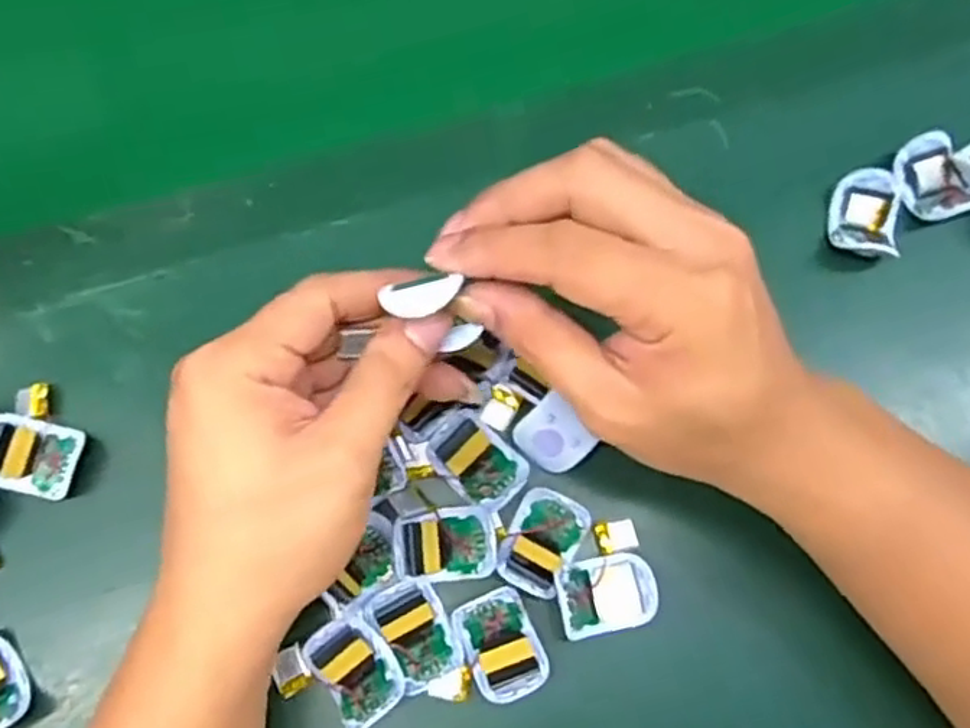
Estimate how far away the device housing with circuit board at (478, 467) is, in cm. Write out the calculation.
Opposite edges: (440, 429), (515, 496)
Real span ≈ 4.4 cm
Span in pixels = √((515 - 440)² + (496 - 429)²) = 101 px
Focal length ≈ 840 px
Depth = focal length × real span / span in pixels = 840 × 4.4 / 101 = 36.6 cm
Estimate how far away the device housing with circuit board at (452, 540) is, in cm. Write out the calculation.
Opposite edges: (394, 543), (497, 543)
Real span ≈ 4.3 cm
Span in pixels = 497 - 394 = 103 px
Depth = focal length × real span / span in pixels = 840 × 4.3 / 103 = 35.1 cm
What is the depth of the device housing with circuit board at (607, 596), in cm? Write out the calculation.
Opposite edges: (558, 605), (656, 582)
Real span ≈ 4.2 cm
Span in pixels = √((656 - 558)² + (605 - 582)²) = 101 px
Depth = focal length × real span / span in pixels = 840 × 4.2 / 101 = 34.9 cm
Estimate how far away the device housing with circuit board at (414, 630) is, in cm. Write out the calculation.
Opposite edges: (390, 586), (441, 677)
Real span ≈ 4.3 cm
Span in pixels = √((441 - 390)² + (677 - 586)²) = 104 px
Depth = focal length × real span / span in pixels = 840 × 4.3 / 104 = 34.7 cm
